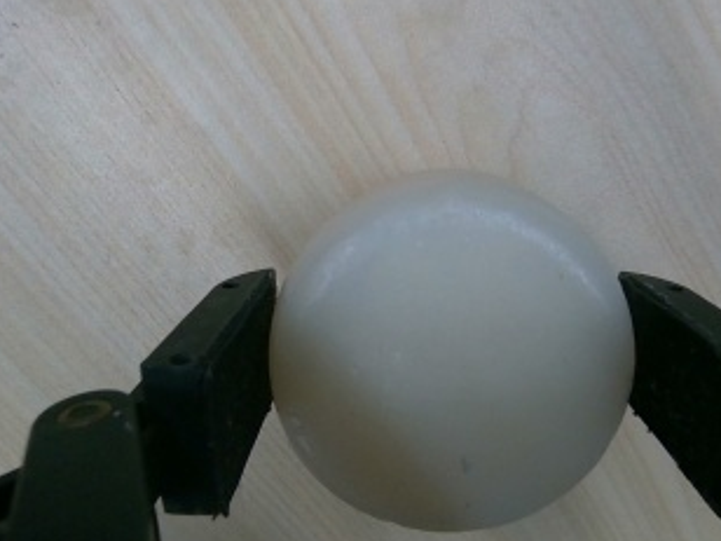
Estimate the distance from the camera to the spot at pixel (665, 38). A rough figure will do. The image puts the spot at pixel (665, 38) at a depth of 0.11 meters.
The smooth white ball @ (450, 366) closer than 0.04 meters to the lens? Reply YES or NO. NO
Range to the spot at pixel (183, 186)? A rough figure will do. In this image, the depth of the spot at pixel (183, 186) is roughly 0.12 meters.
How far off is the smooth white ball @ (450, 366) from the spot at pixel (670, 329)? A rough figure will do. From the spot at pixel (670, 329) to the smooth white ball @ (450, 366) it is 0.04 meters.
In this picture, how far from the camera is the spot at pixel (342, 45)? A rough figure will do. Seen from the camera, the spot at pixel (342, 45) lies at a depth of 0.12 meters.
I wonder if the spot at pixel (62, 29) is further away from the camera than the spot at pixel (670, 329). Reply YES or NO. YES
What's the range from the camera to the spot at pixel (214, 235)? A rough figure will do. The distance from the camera to the spot at pixel (214, 235) is 0.13 meters.
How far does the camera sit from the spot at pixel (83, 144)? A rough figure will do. From the lens, the spot at pixel (83, 144) is about 0.12 meters away.
